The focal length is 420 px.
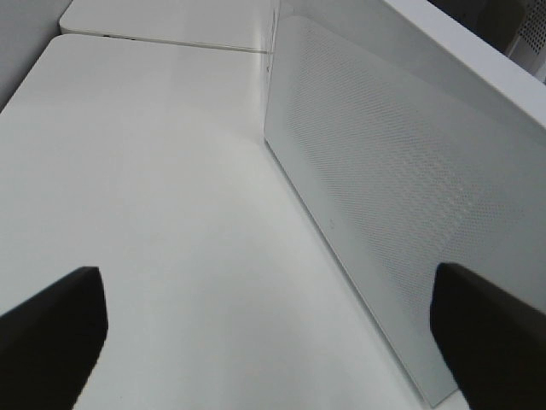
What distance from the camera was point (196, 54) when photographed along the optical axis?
2.134 feet

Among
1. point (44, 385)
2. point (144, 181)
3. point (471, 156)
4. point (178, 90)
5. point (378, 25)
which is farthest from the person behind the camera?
point (178, 90)

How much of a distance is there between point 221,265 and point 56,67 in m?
0.395

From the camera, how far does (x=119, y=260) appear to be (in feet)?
1.327

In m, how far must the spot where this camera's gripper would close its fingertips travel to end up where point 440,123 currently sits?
0.182

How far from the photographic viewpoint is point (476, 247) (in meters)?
0.254

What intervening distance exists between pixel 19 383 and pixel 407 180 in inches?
10.35

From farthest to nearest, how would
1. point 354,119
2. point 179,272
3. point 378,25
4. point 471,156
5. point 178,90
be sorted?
point 178,90 > point 179,272 > point 354,119 > point 378,25 > point 471,156

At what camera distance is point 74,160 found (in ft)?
1.586

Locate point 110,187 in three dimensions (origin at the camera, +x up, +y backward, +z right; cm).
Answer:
(-0.1, -46.2, -17.6)

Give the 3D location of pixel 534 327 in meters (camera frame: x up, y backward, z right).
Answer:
(-0.028, -0.084, 0.052)

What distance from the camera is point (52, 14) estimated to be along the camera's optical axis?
64.9 cm

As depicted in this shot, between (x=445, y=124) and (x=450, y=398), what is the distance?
23.3 cm

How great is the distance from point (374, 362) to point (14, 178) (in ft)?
1.340

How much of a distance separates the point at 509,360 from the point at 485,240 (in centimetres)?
17.5

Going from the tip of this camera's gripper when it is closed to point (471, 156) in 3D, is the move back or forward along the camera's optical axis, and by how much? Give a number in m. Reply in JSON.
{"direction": "forward", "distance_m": 0.119}

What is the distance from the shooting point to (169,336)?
36.0 centimetres

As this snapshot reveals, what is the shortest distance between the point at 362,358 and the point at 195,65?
46.4cm

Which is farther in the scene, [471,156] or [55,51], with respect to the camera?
[55,51]

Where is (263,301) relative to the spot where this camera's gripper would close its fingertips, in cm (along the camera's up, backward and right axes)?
(-7.4, -26.9, -0.8)

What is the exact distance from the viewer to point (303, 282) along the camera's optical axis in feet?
1.332

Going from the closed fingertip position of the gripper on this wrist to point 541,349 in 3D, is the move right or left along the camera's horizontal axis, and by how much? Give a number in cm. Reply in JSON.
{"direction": "right", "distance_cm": 5.0}

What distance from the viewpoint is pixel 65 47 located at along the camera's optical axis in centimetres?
62.8

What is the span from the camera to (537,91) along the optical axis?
21.3 centimetres

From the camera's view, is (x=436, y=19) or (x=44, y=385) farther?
(x=436, y=19)

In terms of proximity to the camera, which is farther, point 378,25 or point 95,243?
point 95,243

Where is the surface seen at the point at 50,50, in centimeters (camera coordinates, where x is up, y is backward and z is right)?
(19.8, -62.0, -32.2)
